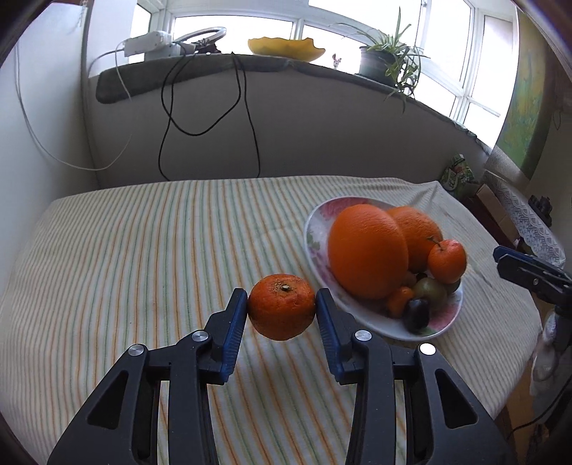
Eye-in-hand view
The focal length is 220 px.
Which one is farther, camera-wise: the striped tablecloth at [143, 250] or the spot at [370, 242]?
the striped tablecloth at [143, 250]

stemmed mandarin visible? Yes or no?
yes

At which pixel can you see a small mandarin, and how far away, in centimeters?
[281, 307], 11 centimetres

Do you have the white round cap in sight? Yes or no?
no

